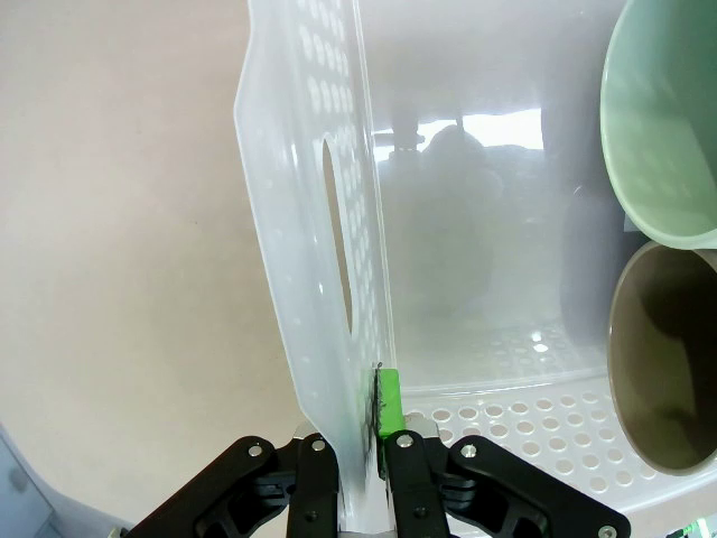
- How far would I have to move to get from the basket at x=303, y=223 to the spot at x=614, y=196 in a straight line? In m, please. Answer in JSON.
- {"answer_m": 0.152}
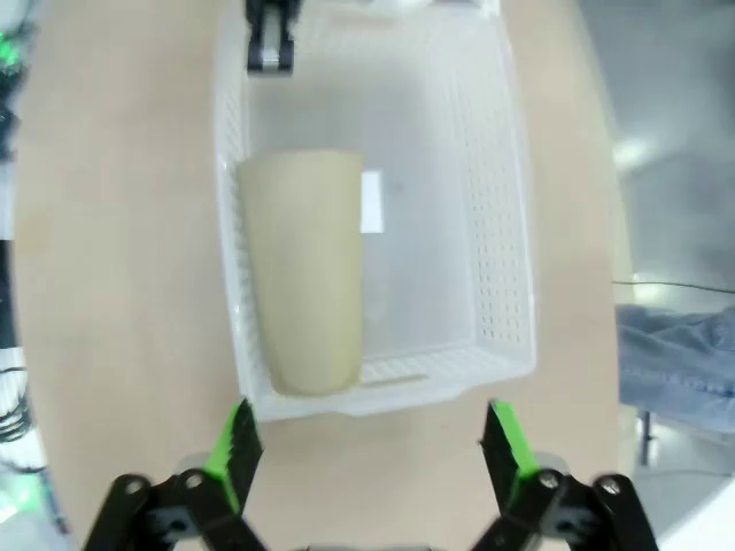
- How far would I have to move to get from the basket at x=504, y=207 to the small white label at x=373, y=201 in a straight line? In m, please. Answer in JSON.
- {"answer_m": 0.108}
